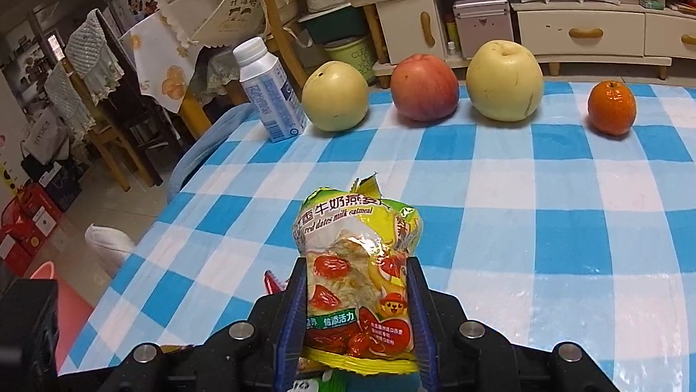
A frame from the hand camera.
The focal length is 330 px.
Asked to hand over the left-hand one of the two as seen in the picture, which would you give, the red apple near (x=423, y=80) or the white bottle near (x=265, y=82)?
the white bottle
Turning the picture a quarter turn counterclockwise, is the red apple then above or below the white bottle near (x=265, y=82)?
above
